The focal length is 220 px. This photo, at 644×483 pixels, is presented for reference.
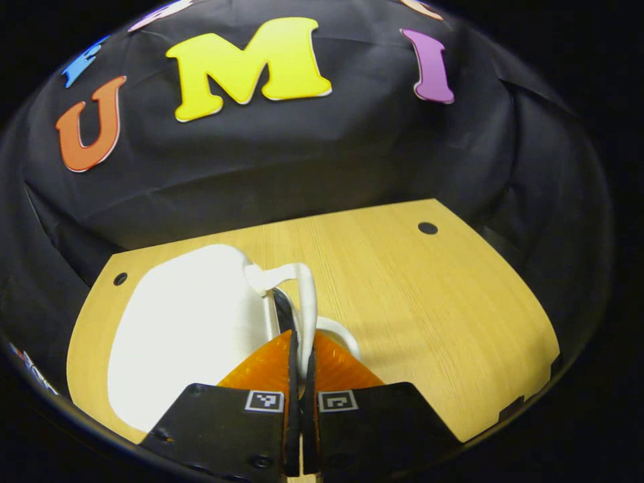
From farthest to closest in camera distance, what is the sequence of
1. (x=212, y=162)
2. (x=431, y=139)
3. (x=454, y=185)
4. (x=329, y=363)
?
(x=454, y=185) > (x=431, y=139) > (x=212, y=162) > (x=329, y=363)

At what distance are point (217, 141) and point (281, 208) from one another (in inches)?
9.67

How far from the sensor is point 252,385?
69mm

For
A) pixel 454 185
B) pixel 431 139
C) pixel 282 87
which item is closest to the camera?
pixel 282 87

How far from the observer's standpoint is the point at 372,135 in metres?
0.438

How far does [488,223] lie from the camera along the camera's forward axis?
661 millimetres

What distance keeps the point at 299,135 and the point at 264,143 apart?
0.250 ft

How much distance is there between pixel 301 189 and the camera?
0.500 m

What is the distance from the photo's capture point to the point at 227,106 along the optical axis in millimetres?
328

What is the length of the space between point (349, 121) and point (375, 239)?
308mm

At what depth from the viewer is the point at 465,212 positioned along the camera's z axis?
638 mm

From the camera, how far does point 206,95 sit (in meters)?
0.296

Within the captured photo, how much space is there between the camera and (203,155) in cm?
38.8

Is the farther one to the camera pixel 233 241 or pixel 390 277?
pixel 233 241

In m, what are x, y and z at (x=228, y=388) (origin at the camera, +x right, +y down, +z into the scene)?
(-0.035, 0.065, 0.059)

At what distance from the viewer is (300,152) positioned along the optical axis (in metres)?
0.434

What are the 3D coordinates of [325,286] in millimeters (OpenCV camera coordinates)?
(7, 90, 372)

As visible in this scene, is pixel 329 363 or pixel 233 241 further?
pixel 233 241

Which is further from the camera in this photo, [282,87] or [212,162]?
[212,162]

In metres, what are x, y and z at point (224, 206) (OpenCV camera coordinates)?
(-0.241, -0.099, 0.487)

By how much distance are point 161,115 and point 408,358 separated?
698 millimetres

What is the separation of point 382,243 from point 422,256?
94 millimetres

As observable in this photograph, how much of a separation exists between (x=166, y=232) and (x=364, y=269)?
532 mm
